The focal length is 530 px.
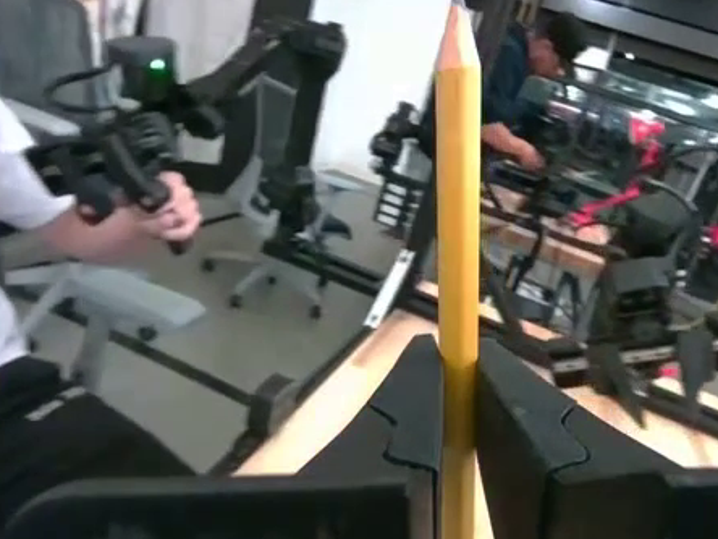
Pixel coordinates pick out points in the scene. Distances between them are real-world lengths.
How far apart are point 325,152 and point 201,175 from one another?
3.105 feet

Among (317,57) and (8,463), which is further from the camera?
(317,57)

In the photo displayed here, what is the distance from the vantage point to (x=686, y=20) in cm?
396.5

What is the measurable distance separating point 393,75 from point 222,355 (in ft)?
8.306

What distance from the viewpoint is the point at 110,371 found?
192.0cm

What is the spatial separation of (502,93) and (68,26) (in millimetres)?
1645

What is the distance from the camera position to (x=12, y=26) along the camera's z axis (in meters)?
1.789

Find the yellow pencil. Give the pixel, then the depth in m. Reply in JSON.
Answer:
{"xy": [456, 224], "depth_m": 0.090}

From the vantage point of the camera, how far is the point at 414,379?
84 mm

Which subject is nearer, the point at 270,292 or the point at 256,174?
the point at 256,174

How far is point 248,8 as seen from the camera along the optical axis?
338.0cm

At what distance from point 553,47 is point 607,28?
107.98 inches

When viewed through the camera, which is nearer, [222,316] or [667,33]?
[222,316]

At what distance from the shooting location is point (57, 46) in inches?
77.19

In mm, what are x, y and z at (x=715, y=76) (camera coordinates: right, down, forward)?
(2893, -1567, 3955)

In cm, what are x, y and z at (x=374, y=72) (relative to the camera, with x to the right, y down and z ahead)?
(12.1, -144.4, 385.4)

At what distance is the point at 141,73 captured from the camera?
2.092 ft

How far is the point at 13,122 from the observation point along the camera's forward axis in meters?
0.719
